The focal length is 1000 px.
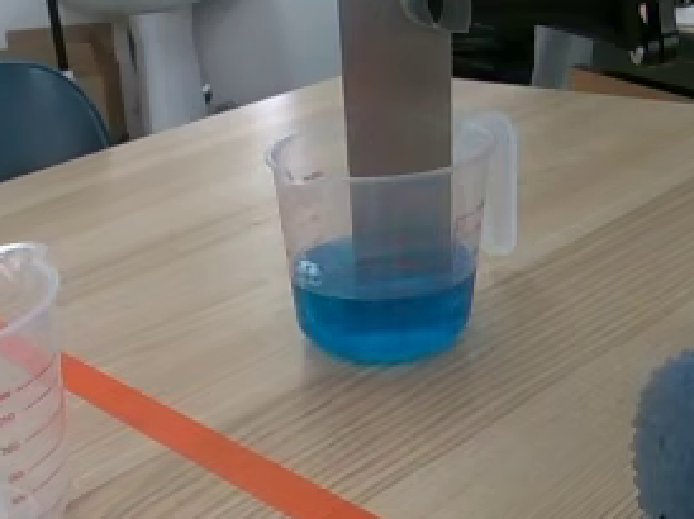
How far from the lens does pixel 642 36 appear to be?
382 millimetres

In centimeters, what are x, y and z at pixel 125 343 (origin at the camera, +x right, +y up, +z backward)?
(-10.5, -3.9, -46.7)

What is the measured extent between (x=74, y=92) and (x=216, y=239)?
28.2cm

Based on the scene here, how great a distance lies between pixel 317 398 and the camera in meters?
0.41

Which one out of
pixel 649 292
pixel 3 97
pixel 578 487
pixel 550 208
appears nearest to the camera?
pixel 578 487

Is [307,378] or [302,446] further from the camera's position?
[307,378]

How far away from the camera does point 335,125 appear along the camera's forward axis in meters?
0.46

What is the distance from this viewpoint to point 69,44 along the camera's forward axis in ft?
8.38

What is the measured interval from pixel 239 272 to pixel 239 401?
14.4 centimetres

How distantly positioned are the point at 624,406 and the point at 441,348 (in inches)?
3.09

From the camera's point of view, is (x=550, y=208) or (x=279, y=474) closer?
(x=279, y=474)

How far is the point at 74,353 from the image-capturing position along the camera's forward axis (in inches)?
18.01

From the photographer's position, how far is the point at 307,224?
0.41 m

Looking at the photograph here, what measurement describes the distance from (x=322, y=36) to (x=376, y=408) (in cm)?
234.9

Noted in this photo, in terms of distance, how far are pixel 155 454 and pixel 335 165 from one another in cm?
15.9

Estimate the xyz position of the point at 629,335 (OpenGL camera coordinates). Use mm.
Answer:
(119, -34, -453)

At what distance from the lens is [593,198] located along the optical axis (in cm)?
62.0

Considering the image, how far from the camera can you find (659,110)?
2.586ft

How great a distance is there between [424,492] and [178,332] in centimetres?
17.2

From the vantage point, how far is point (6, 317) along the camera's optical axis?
337mm

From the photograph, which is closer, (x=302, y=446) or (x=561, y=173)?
(x=302, y=446)

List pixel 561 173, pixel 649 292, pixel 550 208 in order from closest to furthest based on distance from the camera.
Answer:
pixel 649 292
pixel 550 208
pixel 561 173

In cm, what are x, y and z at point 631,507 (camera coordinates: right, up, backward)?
(9.3, -8.2, -33.7)
